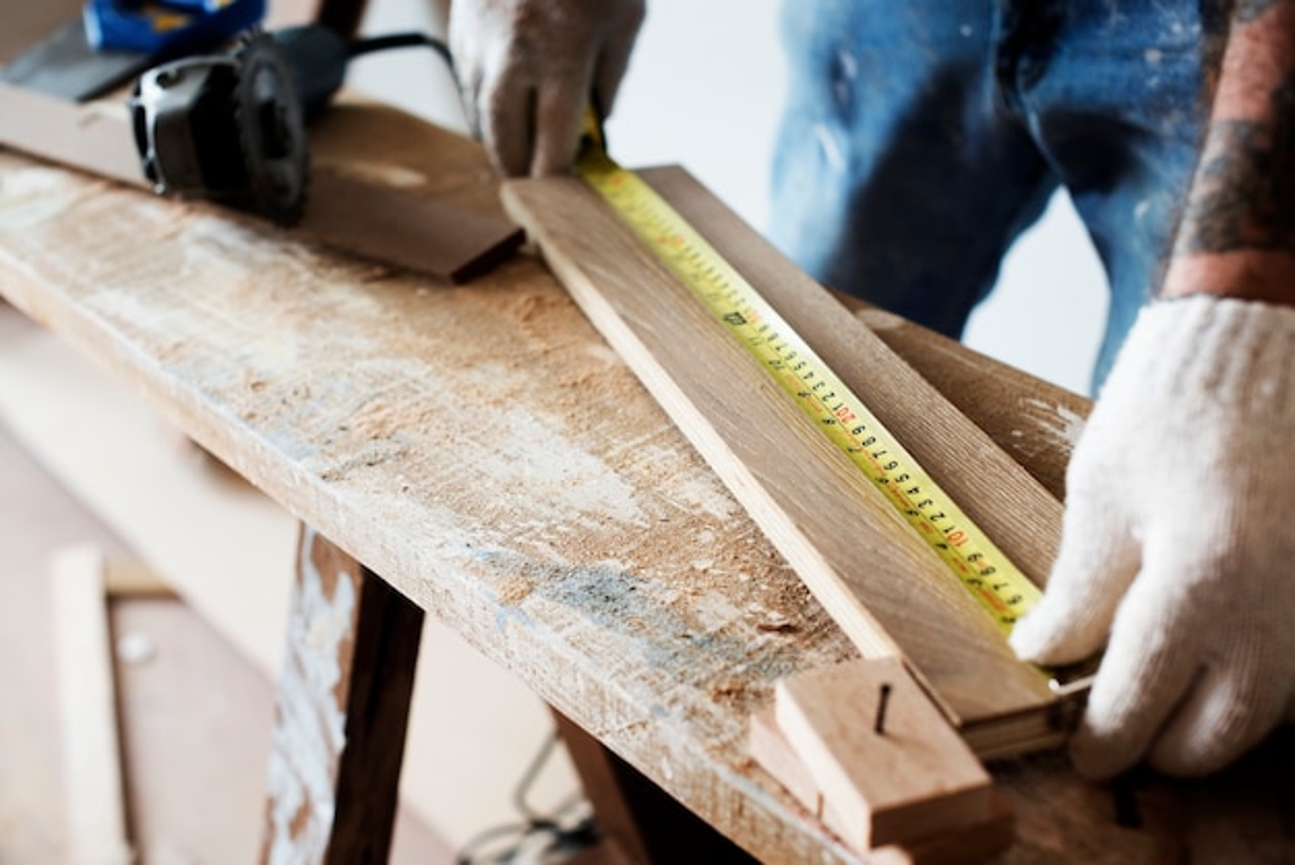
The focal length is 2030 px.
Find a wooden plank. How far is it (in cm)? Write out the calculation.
Location: (778, 448)
Edge pixels: (547, 183), (1006, 712)
Size in the image = √((1006 - 547)² + (712 - 183)²) = 700 px
True size ≈ 39.9 cm
Depth = focal length · true size / size in the image = 2030 · 39.9 / 700 = 115.7 cm
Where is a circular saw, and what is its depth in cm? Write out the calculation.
Location: (226, 129)
Edge pixels: (141, 77), (307, 179)
Size in the image = √((307 - 141)² + (179 - 77)²) = 195 px
True size ≈ 13.9 cm
Depth = focal length · true size / size in the image = 2030 · 13.9 / 195 = 144.7 cm
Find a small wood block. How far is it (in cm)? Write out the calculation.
Location: (886, 760)
Edge pixels: (785, 679), (967, 826)
Size in the image = √((967 - 785)² + (826 - 679)²) = 234 px
True size ≈ 11.0 cm
Depth = focal length · true size / size in the image = 2030 · 11.0 / 234 = 95.4 cm
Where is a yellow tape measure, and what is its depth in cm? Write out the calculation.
Location: (814, 388)
Edge pixels: (586, 147), (1025, 611)
Size in the image = √((1025 - 586)² + (611 - 147)²) = 639 px
True size ≈ 38.6 cm
Depth = focal length · true size / size in the image = 2030 · 38.6 / 639 = 122.6 cm
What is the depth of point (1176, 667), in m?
0.971
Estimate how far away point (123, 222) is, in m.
1.529
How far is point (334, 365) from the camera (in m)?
1.333
